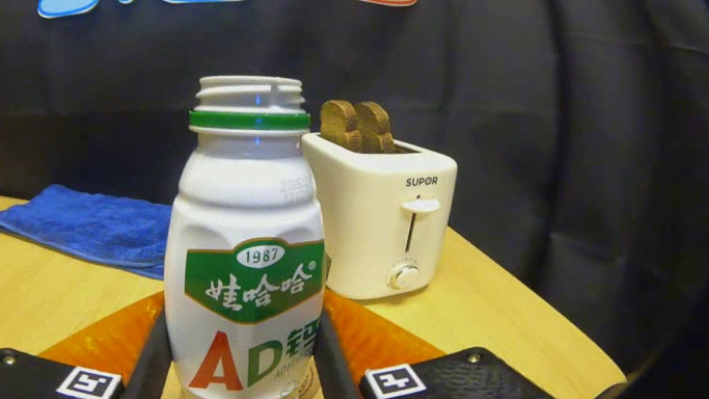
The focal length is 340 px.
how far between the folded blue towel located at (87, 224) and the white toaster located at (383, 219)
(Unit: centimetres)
35.9 cm
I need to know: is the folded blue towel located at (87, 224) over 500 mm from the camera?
no
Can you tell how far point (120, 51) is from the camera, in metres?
Looks like 0.320 m.
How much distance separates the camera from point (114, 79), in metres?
0.334 m or so.
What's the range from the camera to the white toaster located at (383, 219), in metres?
Estimated at 0.283 m.
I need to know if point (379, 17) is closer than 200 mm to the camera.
no
